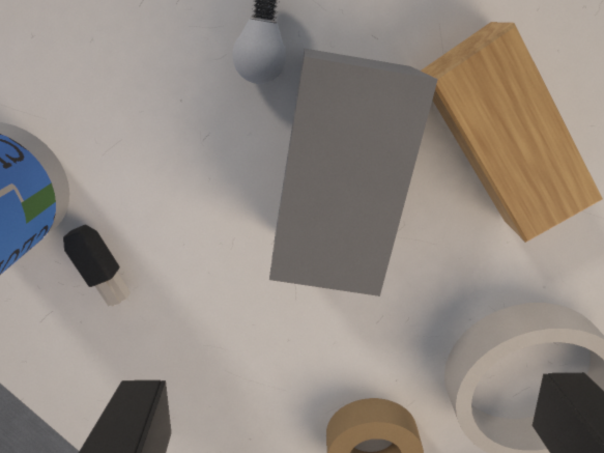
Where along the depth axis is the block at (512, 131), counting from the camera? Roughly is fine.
Along the camera's viewing axis, the block at (512, 131) is 0.20 m out.
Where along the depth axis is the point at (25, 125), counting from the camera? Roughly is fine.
Along the camera's viewing axis, the point at (25, 125) is 0.23 m out.
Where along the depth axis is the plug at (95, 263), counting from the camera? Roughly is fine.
Along the camera's viewing axis, the plug at (95, 263) is 0.25 m out.
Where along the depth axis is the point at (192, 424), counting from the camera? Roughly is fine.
Along the camera's viewing axis, the point at (192, 424) is 0.31 m out.
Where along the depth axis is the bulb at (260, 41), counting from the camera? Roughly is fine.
Along the camera's viewing axis, the bulb at (260, 41) is 0.20 m out.
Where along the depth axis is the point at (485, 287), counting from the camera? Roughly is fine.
Along the camera's viewing axis, the point at (485, 287) is 0.27 m out.
